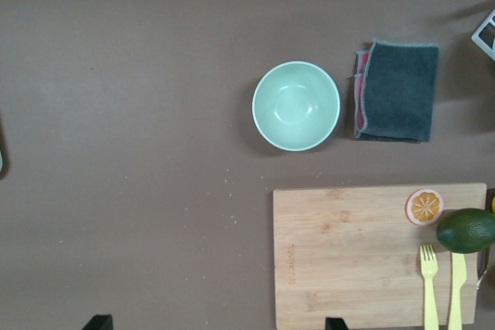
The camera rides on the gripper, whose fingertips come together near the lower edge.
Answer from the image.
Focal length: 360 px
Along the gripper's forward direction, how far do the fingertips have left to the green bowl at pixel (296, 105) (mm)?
386 millimetres
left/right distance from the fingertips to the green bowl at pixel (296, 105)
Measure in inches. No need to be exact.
3 inches right
